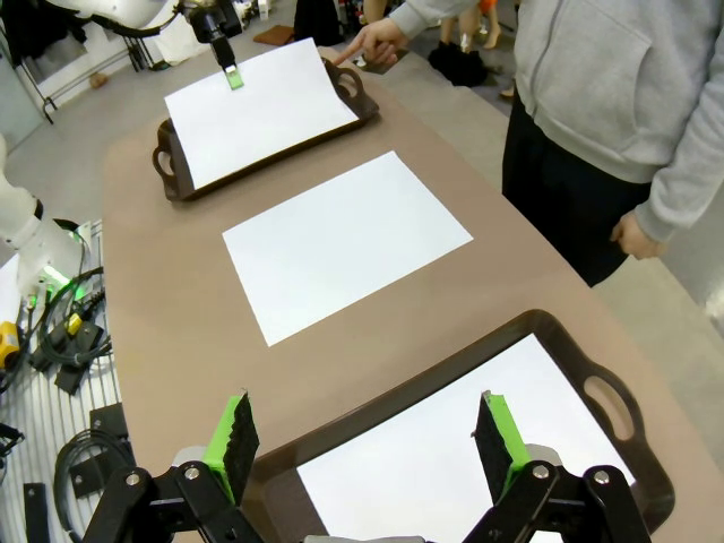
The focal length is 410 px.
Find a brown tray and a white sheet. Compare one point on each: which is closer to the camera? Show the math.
Brown tray: pixel (179, 189), depth ≈ 64.5 cm
White sheet: pixel (353, 234), depth ≈ 54.7 cm
Depths: 54.7 < 64.5
Closer: white sheet
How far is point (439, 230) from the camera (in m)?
0.53
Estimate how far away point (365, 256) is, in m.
0.53
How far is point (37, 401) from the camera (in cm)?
61.6
